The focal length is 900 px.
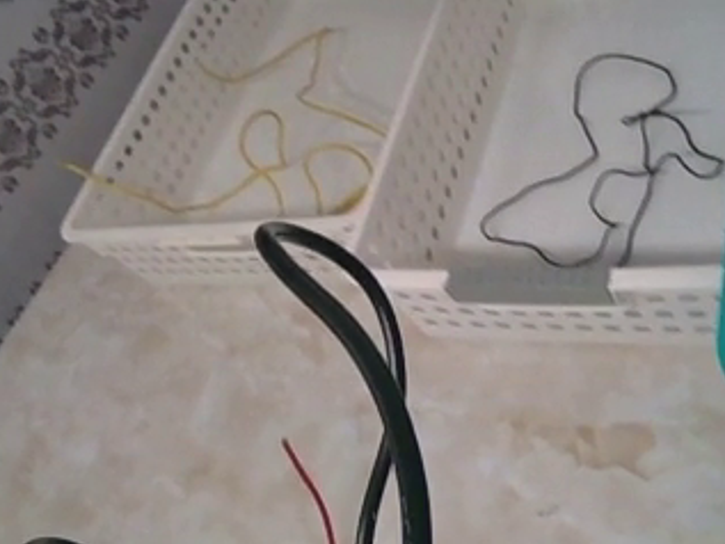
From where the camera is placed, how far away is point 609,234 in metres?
0.488

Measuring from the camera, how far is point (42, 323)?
72.2 cm

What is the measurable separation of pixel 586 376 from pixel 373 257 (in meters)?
0.126

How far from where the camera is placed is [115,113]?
2.822 ft

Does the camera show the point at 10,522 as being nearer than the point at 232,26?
Yes

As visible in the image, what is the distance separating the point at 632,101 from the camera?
0.534 metres

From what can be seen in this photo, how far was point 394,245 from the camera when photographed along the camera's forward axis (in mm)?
494

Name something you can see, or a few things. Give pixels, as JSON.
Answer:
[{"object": "black cable", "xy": [376, 339]}, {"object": "dark cable", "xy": [609, 168]}, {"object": "yellow cable", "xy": [273, 133]}]

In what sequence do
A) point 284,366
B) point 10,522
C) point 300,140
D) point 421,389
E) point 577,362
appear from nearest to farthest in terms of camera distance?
point 577,362
point 421,389
point 284,366
point 10,522
point 300,140

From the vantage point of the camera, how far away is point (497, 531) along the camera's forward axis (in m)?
0.430

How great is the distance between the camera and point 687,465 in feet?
1.313

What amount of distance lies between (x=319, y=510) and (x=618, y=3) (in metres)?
0.375

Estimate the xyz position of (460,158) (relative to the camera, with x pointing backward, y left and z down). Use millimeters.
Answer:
(-552, -61, -69)

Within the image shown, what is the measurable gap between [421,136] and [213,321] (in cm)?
20.3

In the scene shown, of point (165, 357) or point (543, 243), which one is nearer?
point (543, 243)

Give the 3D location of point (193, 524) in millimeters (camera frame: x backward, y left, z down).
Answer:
(-527, 98, 147)

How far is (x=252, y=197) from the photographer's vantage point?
0.669m

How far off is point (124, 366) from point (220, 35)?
284mm
